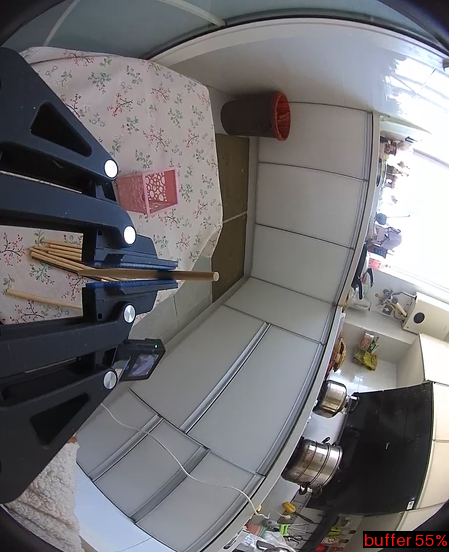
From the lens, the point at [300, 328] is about 1089 mm away.
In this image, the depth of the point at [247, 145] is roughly 1118 mm.
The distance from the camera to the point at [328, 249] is 1131 mm.
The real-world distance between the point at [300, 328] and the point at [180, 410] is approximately 746 mm.
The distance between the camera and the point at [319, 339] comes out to 1006 mm.
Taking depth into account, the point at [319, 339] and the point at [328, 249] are 520 mm apart.
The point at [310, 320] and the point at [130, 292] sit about 1216 mm from each other.
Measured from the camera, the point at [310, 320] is 1140 mm away.
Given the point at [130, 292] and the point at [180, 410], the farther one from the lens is the point at [180, 410].
